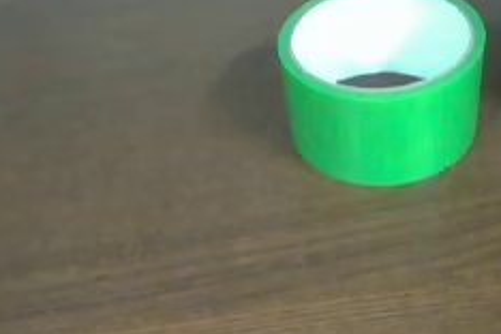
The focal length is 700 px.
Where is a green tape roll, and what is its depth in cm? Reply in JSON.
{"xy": [384, 39], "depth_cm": 34.8}
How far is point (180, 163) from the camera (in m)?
0.33
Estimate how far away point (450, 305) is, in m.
0.26
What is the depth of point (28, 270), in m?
0.30
